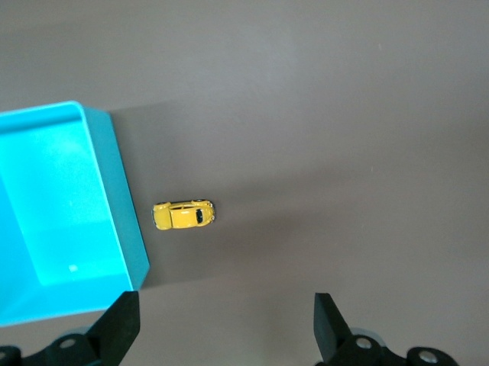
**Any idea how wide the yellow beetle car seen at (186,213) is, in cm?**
approx. 4.7 centimetres

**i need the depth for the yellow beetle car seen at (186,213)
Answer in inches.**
approx. 20.0 inches

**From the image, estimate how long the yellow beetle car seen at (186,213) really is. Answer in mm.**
approx. 108 millimetres

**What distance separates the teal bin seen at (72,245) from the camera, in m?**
approx. 0.559 metres

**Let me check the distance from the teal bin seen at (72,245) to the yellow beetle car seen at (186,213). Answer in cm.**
approx. 24.3 centimetres

